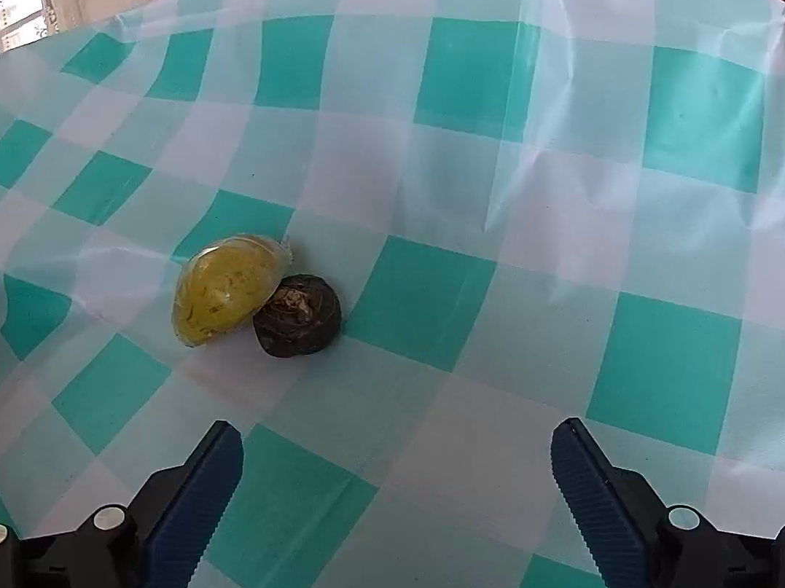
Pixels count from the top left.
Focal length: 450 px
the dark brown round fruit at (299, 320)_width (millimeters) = 32
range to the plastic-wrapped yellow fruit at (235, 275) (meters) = 0.178
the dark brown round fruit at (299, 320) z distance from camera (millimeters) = 185
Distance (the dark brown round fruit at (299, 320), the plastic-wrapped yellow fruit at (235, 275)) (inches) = 1.3
